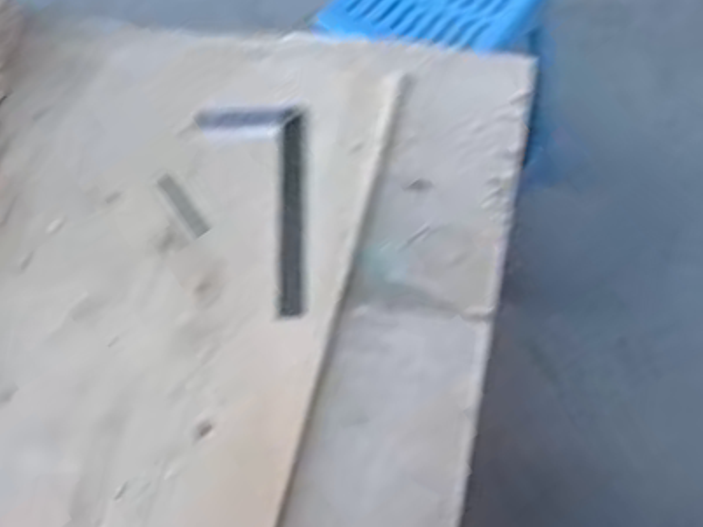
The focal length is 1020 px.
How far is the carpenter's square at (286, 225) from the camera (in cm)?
97.8
